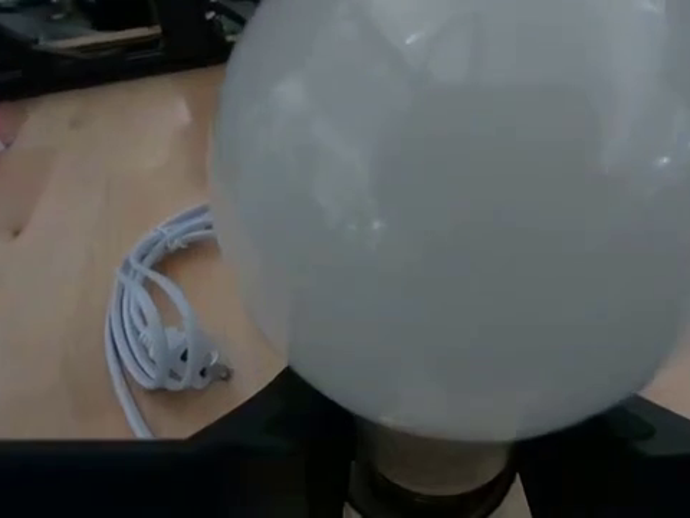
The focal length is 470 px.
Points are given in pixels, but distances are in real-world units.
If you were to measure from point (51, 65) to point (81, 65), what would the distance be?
0.088 ft

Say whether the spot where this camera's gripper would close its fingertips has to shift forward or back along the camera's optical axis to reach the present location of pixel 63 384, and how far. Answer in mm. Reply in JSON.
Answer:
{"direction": "forward", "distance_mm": 108}

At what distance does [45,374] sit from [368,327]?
220 mm

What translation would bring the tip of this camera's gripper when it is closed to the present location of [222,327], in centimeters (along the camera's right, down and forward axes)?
(-7.8, 1.4, 12.1)

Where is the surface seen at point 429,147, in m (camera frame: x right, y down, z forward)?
(0.009, -0.012, 0.050)

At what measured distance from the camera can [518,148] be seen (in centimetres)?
4.8

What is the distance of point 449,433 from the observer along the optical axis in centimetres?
6.0

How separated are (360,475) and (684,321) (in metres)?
0.060

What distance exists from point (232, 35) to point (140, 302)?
0.369m

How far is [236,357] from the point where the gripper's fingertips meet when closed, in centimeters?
12.9

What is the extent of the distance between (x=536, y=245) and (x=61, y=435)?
213 millimetres

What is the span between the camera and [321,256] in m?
0.056

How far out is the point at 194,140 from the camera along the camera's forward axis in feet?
1.235

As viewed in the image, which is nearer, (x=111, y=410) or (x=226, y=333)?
(x=111, y=410)

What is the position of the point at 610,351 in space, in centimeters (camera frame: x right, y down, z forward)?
(3.1, 1.1, 5.1)

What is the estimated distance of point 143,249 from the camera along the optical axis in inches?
10.27

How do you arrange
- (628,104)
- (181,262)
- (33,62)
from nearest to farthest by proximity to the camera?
(628,104) < (181,262) < (33,62)

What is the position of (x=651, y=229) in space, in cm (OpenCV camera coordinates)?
(3.3, -0.3, 4.8)

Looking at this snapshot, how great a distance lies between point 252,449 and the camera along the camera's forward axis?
0.046m

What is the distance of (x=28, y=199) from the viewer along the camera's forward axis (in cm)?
33.8

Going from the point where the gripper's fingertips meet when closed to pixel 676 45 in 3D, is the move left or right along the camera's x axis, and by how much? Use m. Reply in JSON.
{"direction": "right", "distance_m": 0.017}

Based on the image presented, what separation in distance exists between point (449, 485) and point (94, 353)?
20.2 centimetres

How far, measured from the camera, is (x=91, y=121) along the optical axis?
16.63 inches

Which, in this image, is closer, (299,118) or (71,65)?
(299,118)

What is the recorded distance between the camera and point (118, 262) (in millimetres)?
275

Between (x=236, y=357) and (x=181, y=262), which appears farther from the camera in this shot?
(x=181, y=262)

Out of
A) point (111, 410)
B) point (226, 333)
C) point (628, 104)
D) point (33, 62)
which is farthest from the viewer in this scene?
point (33, 62)
